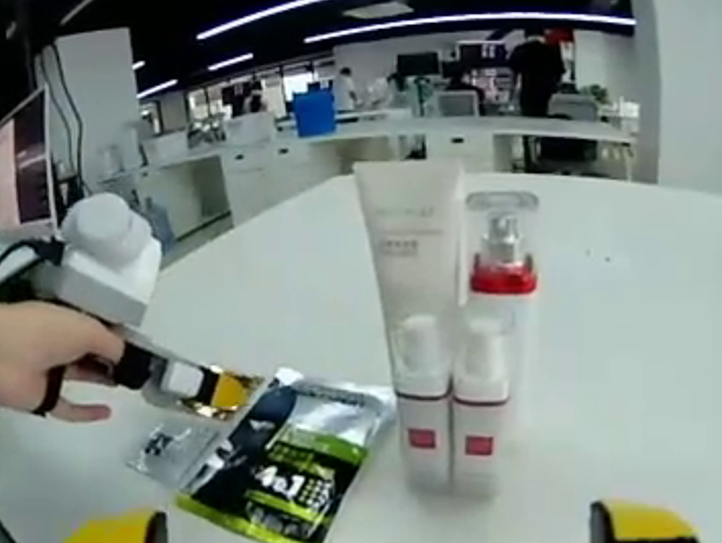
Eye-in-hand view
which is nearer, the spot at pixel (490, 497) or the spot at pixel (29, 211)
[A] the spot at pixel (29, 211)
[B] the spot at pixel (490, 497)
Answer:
B
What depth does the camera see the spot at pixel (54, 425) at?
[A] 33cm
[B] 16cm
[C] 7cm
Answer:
A
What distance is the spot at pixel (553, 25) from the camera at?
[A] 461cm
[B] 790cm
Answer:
A
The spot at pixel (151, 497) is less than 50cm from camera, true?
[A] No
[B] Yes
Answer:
B
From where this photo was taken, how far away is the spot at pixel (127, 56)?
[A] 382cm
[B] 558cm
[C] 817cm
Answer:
A
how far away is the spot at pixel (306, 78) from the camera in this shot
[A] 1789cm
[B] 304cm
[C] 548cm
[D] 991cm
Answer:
C
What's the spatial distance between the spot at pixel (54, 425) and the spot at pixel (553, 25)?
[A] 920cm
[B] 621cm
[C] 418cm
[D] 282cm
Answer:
B
